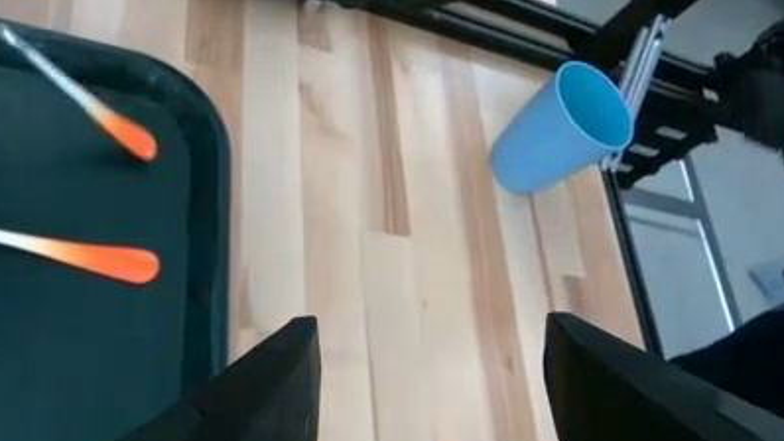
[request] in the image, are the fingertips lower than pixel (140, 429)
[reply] no
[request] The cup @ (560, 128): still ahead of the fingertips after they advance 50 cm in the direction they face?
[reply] no
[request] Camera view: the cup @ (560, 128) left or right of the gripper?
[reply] right
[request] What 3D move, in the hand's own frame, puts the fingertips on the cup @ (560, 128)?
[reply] 13.3 cm to the right; 3.6 cm down; 39.3 cm forward
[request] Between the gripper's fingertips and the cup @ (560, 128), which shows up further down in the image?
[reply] the gripper's fingertips
